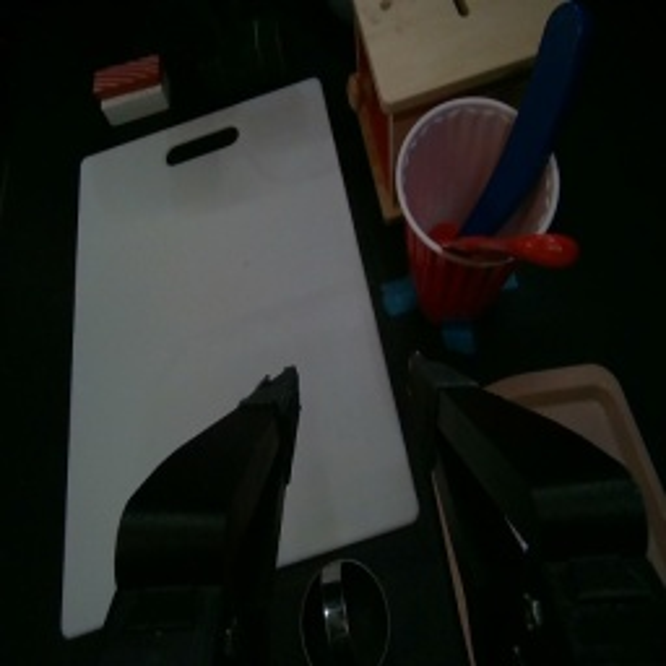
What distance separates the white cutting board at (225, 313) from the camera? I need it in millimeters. The camera is 361 mm from the white cutting board at (225, 313).
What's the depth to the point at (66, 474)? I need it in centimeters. I'd say 32.8 cm.
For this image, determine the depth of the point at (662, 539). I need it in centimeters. It's 27.0 cm away.
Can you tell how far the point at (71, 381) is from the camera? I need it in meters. Somewhere near 0.356 m.
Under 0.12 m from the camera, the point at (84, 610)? no
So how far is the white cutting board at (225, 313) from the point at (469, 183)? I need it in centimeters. It's about 21.7 cm.
